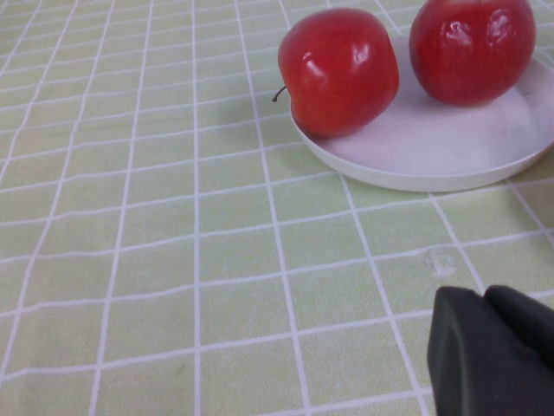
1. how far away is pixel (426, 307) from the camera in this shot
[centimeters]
Somewhere near 25.9 centimeters.
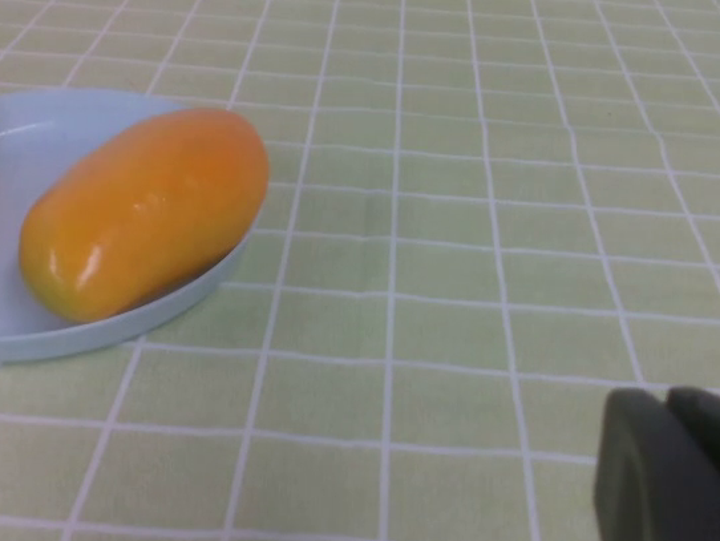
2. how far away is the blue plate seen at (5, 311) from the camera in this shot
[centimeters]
Somewhere near 32.6 centimeters.
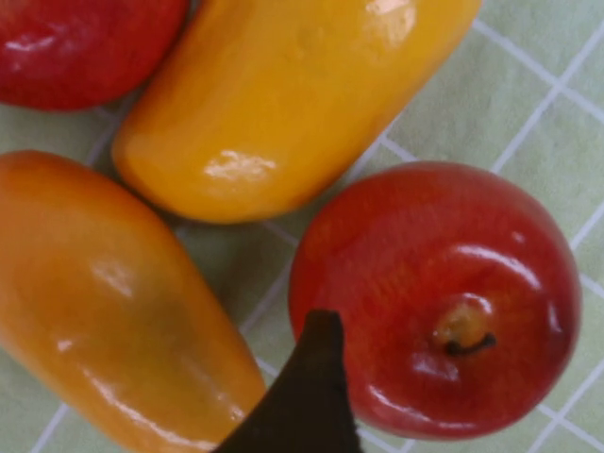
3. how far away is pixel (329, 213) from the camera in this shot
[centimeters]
Somewhere near 15.9 centimeters.
